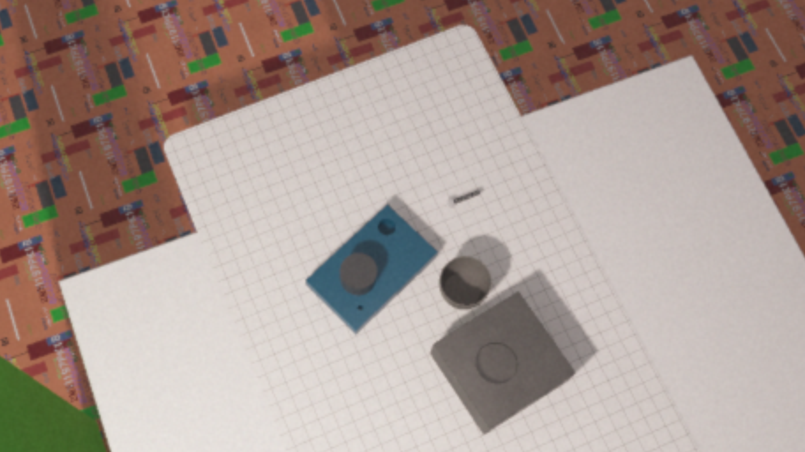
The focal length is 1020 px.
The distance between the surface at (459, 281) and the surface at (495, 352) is 0.091 m.
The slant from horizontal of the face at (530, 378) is 0°.
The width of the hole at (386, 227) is 0.018 m.
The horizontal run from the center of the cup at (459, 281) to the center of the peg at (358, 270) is 0.107 m.
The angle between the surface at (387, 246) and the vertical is 90°.
